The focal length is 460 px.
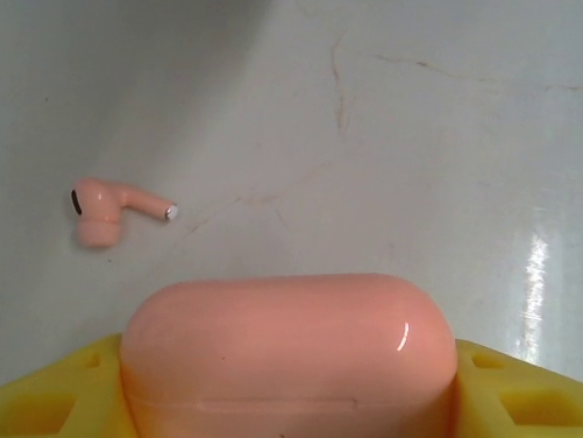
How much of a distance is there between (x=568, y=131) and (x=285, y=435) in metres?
0.153

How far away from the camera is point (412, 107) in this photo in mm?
168

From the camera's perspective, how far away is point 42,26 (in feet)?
0.582

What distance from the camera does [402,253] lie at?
0.149m

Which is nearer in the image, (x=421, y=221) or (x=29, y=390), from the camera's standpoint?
(x=29, y=390)

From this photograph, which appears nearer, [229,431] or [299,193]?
[229,431]

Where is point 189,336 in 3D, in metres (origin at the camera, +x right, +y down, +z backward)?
(-0.017, 0.019, -0.075)

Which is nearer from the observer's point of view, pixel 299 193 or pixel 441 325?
pixel 441 325

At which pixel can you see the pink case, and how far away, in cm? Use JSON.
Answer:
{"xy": [288, 368], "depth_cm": 7.3}

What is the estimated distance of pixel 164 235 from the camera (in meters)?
0.149

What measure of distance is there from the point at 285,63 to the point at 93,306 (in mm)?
110

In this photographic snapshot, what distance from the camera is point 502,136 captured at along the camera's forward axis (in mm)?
165

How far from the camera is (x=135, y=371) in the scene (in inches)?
3.03

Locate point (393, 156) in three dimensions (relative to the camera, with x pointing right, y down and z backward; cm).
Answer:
(3.6, -2.2, -16.1)

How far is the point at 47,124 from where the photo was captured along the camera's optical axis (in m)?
0.162

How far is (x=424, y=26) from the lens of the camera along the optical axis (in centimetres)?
18.2

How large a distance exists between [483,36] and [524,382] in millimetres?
153

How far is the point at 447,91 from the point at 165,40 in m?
0.111
